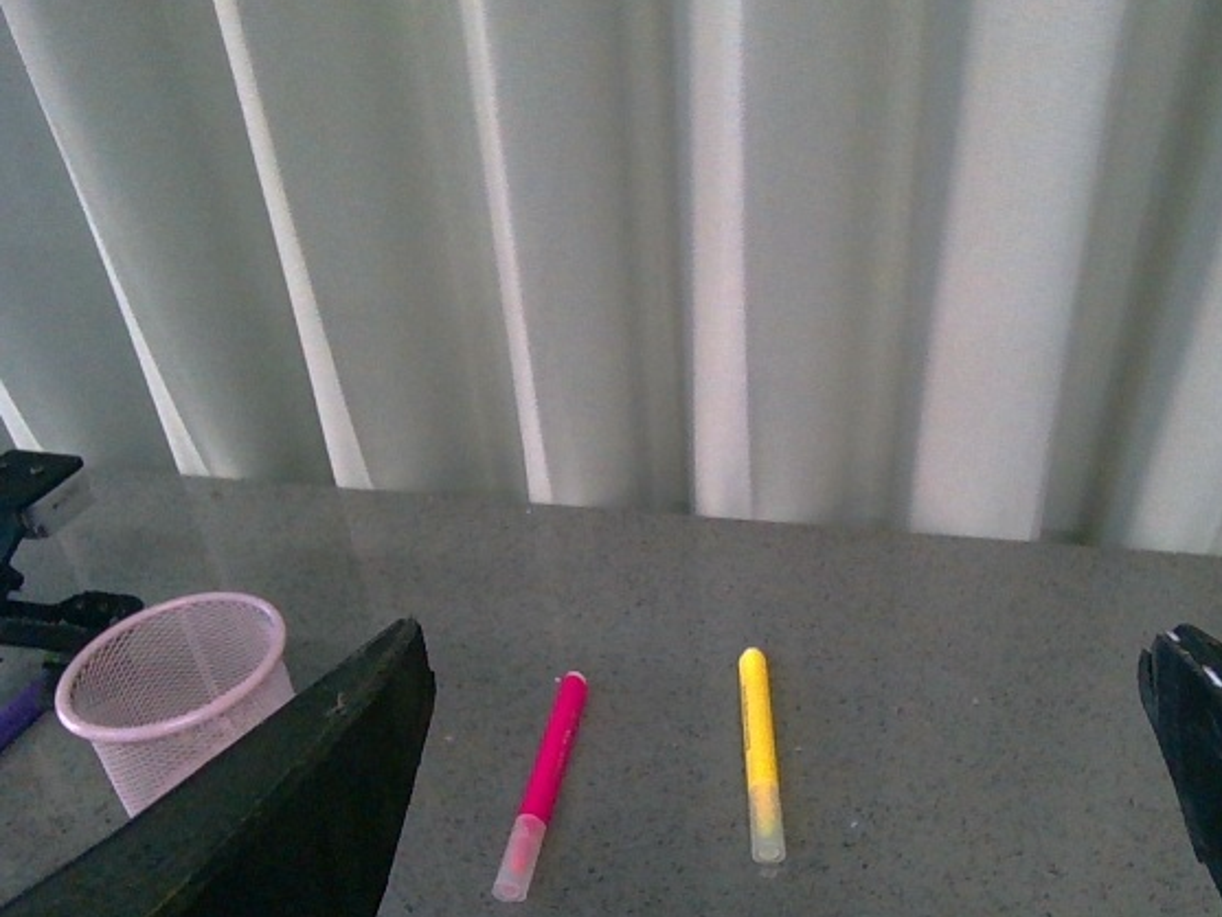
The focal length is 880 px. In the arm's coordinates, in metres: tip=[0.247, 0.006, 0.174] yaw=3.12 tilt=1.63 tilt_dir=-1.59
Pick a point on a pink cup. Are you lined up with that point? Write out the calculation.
Pink cup: at (167, 687)
Going straight down, the gripper lands: below the picture
Offset right in the picture ≈ -0.265 m
Offset up in the picture ≈ 0.233 m
Picture right, in the arm's axes = (cos(yaw), sin(yaw)) = (cos(3.12), sin(3.12)) = (-1.000, 0.022)
Picture up, in the arm's axes = (-sin(yaw), cos(yaw)) = (-0.022, -1.000)
Move = offset right · picture right + offset up · picture up = -0.265 · (-1.000, 0.022) + 0.233 · (-0.022, -1.000) = (0.260, -0.239) m
New position = tip + move = (0.247, 0.006) + (0.260, -0.239) = (0.507, -0.233) m
Distance to move = √(0.260² + (-0.239)²) = 0.353 m
Lined up (within 0.02 m)? 0.353 ≥ 0.02, so no
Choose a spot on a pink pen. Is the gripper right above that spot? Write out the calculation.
Pink pen: at (547, 782)
Going straight down, the gripper lands: below the picture
Offset right in the picture ≈ -0.093 m
Offset up in the picture ≈ 0.233 m
Picture right, in the arm's axes = (cos(yaw), sin(yaw)) = (cos(3.12), sin(3.12)) = (-1.000, 0.022)
Picture up, in the arm's axes = (-sin(yaw), cos(yaw)) = (-0.022, -1.000)
Move = offset right · picture right + offset up · picture up = -0.093 · (-1.000, 0.022) + 0.233 · (-0.022, -1.000) = (0.088, -0.235) m
New position = tip + move = (0.247, 0.006) + (0.088, -0.235) = (0.335, -0.229) m
Distance to move = √(0.088² + (-0.235)²) = 0.251 m
Lined up (within 0.02 m)? 0.251 ≥ 0.02, so no
